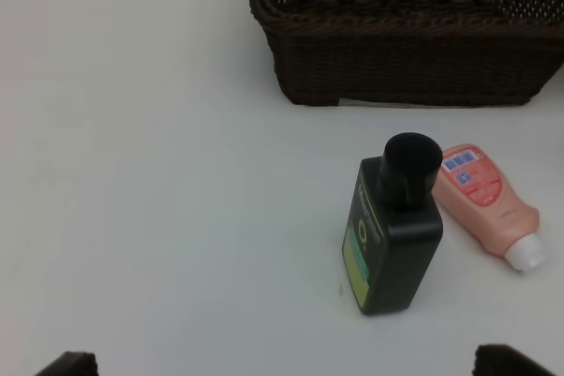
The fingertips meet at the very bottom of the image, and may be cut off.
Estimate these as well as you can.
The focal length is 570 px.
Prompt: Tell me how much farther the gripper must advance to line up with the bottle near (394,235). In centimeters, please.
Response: The bottle near (394,235) is 19.9 cm ahead.

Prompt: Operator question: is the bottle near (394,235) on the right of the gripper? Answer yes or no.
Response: yes

